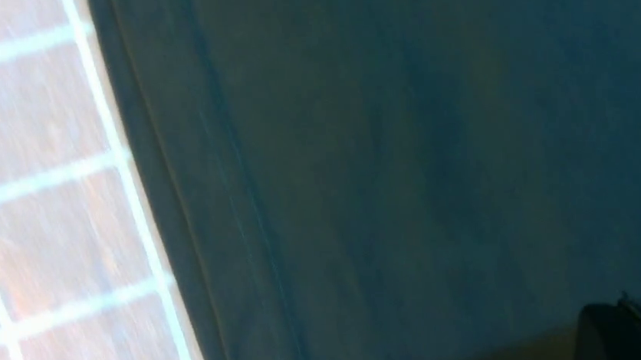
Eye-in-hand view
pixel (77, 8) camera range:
217 mm.
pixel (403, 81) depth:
206 mm.
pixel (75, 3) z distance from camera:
217 mm.
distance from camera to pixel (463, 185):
202 mm.
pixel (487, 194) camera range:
201 mm.
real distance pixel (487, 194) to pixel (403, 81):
42 mm.
